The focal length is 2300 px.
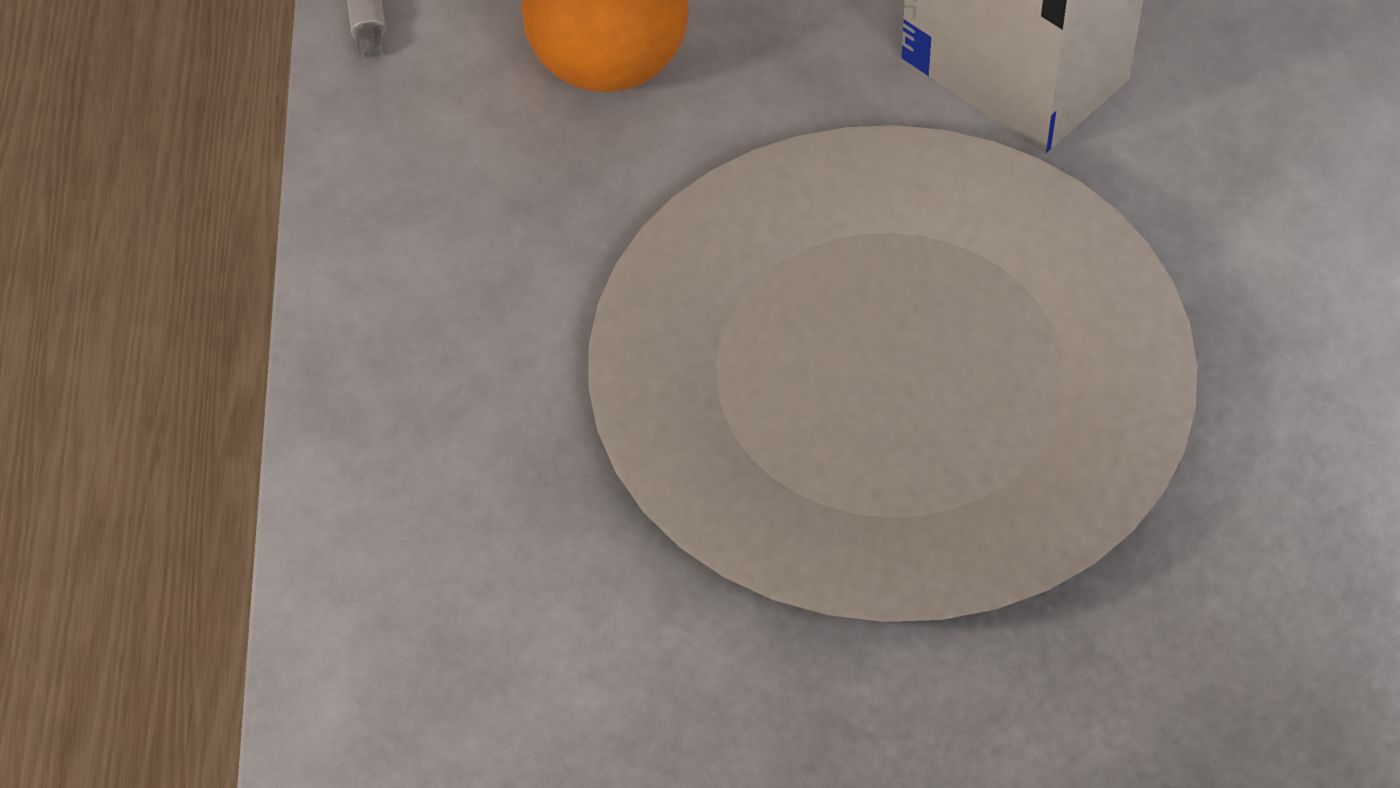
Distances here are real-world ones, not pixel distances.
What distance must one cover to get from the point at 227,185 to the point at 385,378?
0.967 metres

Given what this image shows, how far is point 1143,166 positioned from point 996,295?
109 millimetres

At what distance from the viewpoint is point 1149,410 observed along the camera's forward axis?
1000 mm

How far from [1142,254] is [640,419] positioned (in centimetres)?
24.3

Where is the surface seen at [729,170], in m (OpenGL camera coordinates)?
(0.014, 0.105, -1.082)

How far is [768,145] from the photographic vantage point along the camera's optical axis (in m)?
1.090

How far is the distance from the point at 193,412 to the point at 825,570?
976mm

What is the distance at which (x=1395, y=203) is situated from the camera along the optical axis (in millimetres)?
1077

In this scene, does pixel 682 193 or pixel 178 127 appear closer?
pixel 682 193

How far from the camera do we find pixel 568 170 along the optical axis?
1105 mm

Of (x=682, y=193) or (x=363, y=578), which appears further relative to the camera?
(x=682, y=193)

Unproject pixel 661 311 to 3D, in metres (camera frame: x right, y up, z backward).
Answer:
(-0.017, 0.037, -1.041)

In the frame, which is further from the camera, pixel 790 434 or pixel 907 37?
pixel 907 37

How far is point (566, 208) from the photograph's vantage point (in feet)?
3.581

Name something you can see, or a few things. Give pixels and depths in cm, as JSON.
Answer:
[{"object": "plate", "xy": [892, 373], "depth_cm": 102.6}]

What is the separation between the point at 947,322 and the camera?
1.041m

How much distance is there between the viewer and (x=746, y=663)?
0.951 m

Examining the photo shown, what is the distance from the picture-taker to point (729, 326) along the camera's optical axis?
3.425 ft
